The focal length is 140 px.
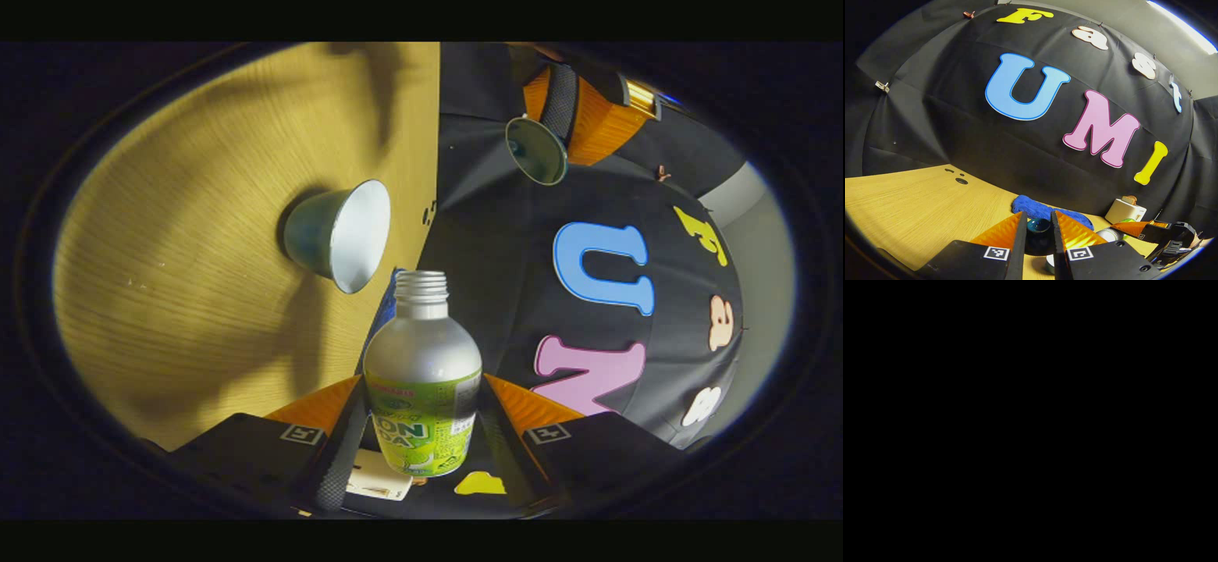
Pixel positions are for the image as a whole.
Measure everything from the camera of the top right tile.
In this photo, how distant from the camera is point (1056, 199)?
591 mm

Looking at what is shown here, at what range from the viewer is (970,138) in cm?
57.6

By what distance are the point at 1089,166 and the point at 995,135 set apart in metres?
0.43

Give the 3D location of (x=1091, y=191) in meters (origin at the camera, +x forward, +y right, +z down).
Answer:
(0.587, 0.282, 0.271)

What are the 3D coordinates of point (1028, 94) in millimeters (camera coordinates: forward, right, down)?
(578, -15, -224)

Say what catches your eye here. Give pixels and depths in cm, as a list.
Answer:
- blue cloth (1044, 208): 48.2 cm
- table (924, 206): 22.5 cm
- small white box (1124, 211): 49.4 cm

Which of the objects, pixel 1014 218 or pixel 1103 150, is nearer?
pixel 1014 218

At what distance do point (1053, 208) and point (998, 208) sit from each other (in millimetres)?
267

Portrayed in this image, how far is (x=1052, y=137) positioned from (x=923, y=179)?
1.715 ft

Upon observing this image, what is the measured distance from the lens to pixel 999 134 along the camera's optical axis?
1.884 ft

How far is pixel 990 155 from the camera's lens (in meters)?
0.58

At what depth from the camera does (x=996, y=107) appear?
0.56 m

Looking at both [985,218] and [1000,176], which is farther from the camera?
[1000,176]

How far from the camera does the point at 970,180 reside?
554mm

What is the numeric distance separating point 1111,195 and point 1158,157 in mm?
375

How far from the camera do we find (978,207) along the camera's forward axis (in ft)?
1.17

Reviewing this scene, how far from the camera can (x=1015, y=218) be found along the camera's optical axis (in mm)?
116

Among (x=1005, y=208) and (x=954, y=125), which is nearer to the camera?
(x=1005, y=208)
